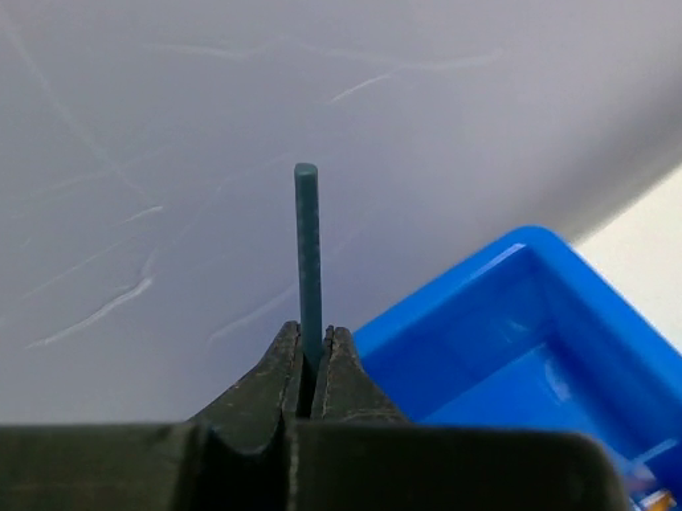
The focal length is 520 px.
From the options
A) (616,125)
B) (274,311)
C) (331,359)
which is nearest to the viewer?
(331,359)

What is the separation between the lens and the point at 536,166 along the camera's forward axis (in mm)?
290

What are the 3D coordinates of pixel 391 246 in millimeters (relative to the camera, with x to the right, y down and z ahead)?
(27, -4, 279)

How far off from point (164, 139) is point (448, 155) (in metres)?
0.135

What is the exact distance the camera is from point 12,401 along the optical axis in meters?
0.237

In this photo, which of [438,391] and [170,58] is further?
[438,391]

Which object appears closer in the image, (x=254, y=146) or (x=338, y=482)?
(x=338, y=482)

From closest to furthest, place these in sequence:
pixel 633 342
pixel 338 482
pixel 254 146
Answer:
pixel 338 482, pixel 633 342, pixel 254 146

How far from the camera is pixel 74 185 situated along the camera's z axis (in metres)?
0.194

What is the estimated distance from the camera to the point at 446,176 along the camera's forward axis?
0.267 metres

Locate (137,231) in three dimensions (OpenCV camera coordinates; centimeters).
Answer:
(-8.4, -1.0, 21.4)

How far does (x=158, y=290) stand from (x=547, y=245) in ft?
0.550

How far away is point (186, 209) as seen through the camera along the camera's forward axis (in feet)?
0.715

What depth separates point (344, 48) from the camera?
0.207m

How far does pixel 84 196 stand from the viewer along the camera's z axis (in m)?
0.197

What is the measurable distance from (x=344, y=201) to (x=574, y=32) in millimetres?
134

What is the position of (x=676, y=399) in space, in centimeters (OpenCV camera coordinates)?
(10.3, 4.4, 15.6)

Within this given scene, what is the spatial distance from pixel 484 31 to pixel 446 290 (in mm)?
114

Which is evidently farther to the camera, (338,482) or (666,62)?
(666,62)

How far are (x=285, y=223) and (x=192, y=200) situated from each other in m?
0.045

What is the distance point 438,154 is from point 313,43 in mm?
87

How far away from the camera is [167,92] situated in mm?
189

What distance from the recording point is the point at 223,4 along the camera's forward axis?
18.0 centimetres
